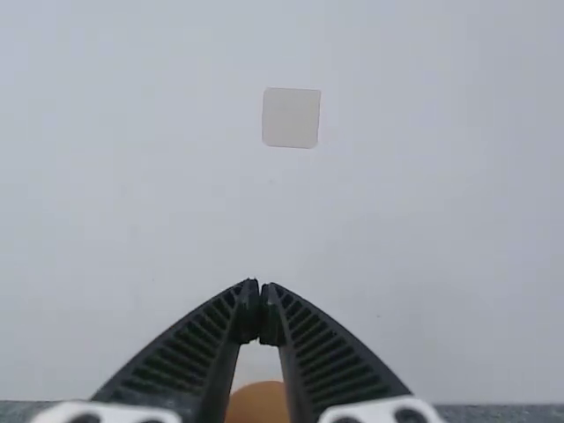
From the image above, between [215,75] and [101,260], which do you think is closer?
[215,75]

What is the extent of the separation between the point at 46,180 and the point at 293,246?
27.2 centimetres

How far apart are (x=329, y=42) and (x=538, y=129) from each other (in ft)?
0.730

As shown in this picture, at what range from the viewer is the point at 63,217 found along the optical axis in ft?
1.429

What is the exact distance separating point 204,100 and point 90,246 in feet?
0.692

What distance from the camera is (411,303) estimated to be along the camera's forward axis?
457mm

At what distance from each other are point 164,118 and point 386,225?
0.254 m

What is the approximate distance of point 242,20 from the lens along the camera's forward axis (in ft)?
1.195

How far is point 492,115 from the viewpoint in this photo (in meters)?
0.387

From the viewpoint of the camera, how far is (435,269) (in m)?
0.441

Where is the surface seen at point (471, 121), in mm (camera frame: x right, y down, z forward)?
(176, -89, 389)

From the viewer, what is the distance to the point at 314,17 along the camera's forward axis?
36.2 centimetres

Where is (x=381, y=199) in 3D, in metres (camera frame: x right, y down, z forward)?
(0.095, -0.013, 0.417)

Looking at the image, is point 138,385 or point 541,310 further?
point 541,310

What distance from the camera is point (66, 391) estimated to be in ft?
1.716

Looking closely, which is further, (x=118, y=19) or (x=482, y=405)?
(x=482, y=405)

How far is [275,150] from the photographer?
0.403 metres
